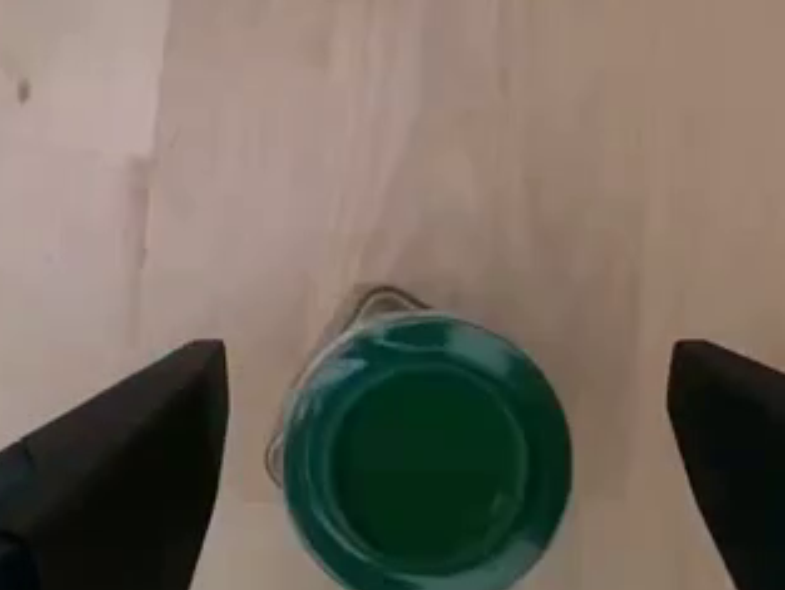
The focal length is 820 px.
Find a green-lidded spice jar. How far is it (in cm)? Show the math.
Location: (425, 463)
Edges: (287, 400), (558, 524)
Size in the image = √((558 - 287)² + (524 - 400)²) = 298 px
Real size ≈ 4.5 cm
Distance = focal length · real size / size in the image = 820 · 4.5 / 298 = 12.4 cm
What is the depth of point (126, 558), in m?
0.07
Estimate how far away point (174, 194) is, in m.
0.23
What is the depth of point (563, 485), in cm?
12.2
